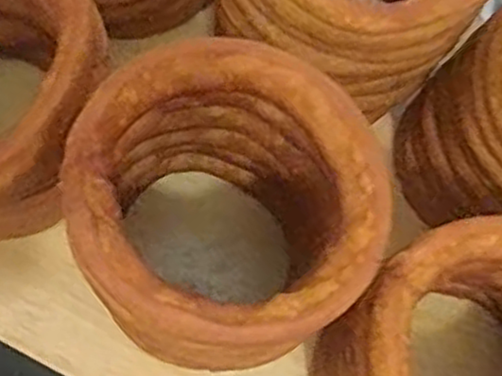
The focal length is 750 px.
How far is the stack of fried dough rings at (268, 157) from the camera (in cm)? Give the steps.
Edges: (60, 197), (393, 197)
Real span ≈ 19.6 cm
Span in the image = 393 − 60 = 333 px
Depth = focal length × real span / span in the image = 750 × 19.6 / 333 = 44.1 cm
